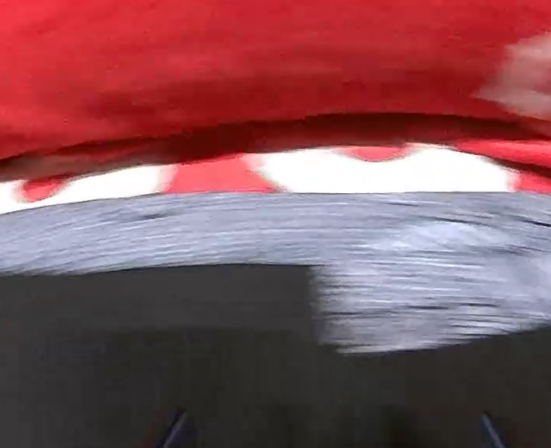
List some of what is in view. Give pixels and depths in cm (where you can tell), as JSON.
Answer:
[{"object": "lighter grey-blue strip", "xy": [447, 263]}, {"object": "dark navy pants", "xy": [97, 396], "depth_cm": 16.9}]

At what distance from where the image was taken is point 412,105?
19.6cm

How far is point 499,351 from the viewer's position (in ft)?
0.58

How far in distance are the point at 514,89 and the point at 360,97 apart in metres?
0.07

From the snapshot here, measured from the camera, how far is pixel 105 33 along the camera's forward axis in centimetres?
15.4

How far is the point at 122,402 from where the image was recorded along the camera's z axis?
0.17 meters

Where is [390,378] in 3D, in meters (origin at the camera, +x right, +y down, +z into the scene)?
(0.041, 0.055, 0.164)

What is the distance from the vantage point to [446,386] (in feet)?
0.53

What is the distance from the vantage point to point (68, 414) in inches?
6.47

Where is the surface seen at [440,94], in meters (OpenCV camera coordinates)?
(0.067, -0.056, 0.189)

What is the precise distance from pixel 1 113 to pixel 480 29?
0.642ft

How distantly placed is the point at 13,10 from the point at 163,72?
0.06 metres

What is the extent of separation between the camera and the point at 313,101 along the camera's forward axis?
0.20 metres

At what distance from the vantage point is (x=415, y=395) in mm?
159

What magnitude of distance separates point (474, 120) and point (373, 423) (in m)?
0.14
